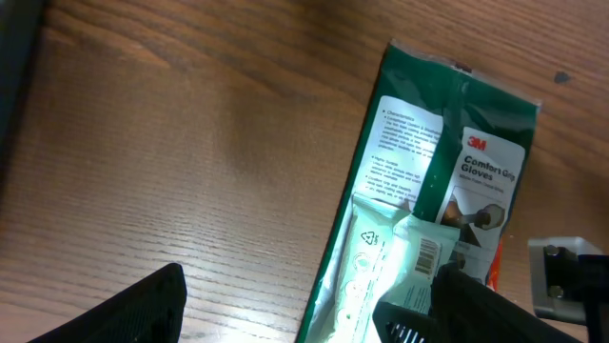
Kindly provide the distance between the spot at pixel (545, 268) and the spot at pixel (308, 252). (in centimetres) 14.5cm
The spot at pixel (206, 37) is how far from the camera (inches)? 8.5in
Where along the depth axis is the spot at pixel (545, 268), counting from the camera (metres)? 0.151m
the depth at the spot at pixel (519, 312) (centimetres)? 6.4cm
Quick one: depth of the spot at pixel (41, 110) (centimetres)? 20.0cm
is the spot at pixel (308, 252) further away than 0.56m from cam No
